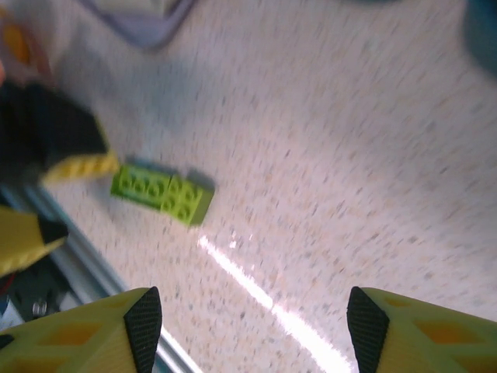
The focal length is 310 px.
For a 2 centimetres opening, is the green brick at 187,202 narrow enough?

no

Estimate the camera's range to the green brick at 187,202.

24.2 centimetres

